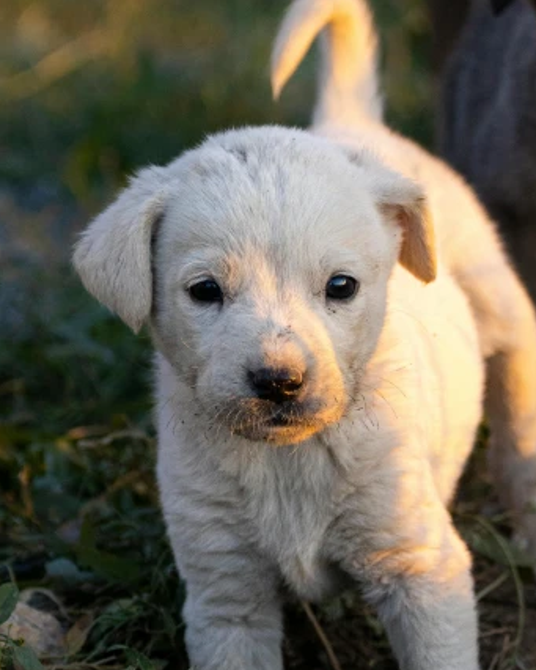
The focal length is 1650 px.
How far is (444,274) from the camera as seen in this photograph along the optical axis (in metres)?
3.48

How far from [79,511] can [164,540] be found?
258mm

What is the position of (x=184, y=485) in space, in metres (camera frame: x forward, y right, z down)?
(3.00, -0.15, 0.27)

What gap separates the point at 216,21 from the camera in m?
7.79

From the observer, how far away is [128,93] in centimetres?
617

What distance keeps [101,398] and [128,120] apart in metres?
2.07

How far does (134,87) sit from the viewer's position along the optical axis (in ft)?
20.3

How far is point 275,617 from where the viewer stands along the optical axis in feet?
10.2

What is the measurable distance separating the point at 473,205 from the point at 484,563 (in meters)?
0.80

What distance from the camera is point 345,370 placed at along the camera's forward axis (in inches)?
112

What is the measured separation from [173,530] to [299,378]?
524 millimetres

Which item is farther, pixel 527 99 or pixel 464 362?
pixel 527 99

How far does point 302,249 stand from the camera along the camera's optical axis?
9.01ft

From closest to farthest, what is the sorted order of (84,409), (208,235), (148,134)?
(208,235)
(84,409)
(148,134)

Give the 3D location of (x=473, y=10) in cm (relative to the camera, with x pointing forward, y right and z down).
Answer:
(525, 65, -103)

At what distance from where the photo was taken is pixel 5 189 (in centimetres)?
585

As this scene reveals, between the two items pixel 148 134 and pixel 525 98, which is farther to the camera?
pixel 148 134

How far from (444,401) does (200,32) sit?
4.70 m

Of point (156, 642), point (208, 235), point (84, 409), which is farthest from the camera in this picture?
point (84, 409)

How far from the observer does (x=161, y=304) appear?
292 centimetres

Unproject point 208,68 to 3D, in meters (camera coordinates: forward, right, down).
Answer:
(6.69, -0.24, -1.08)

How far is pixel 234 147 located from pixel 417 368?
1.82 feet
